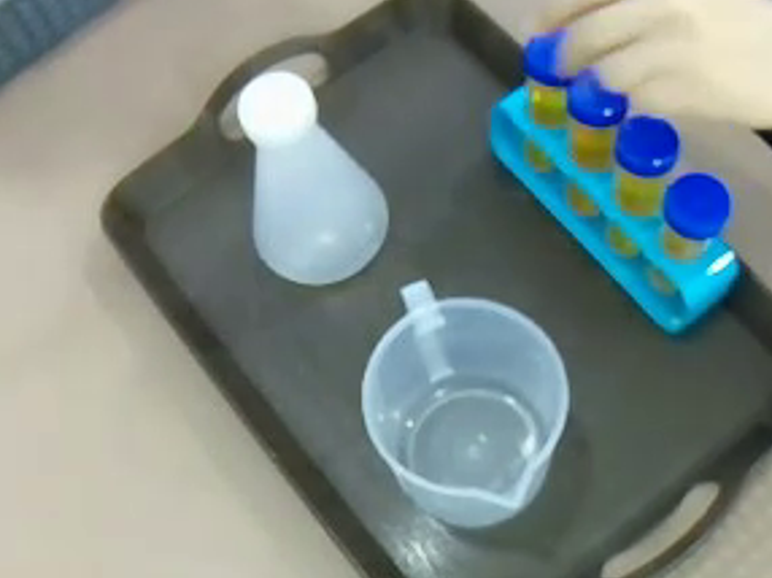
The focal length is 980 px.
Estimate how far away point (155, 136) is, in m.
0.632
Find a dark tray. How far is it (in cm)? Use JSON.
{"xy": [673, 414], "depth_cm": 56.4}
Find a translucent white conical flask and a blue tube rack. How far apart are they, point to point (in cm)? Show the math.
Translucent white conical flask: pixel (319, 212), depth ≈ 53.4 cm
Blue tube rack: pixel (697, 282), depth ≈ 53.0 cm
Difference across the image ≈ 21.4 cm
Depth difference = 53.4 − 53.0 = 0.4 cm
Distance = √(difference across the image² + depth difference²) = √(21.4² + 0.4²) = 21.4 cm
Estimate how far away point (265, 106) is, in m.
0.467
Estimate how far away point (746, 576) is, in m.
0.538
